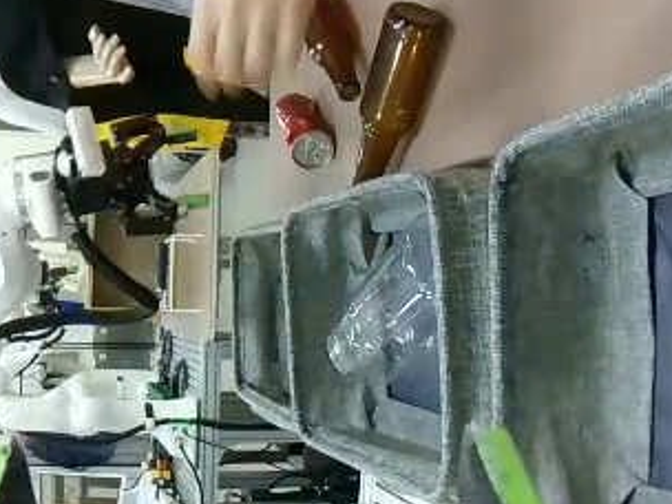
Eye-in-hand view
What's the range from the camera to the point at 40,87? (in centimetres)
Around 123.2cm.
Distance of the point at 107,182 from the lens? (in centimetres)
Around 85.9cm.
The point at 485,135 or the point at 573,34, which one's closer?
The point at 573,34.
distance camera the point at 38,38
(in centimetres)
Around 117.8cm.
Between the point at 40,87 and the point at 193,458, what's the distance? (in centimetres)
Around 141.6cm.
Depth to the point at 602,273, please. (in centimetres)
Around 45.5cm.
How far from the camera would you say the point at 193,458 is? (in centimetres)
Around 232.7cm.
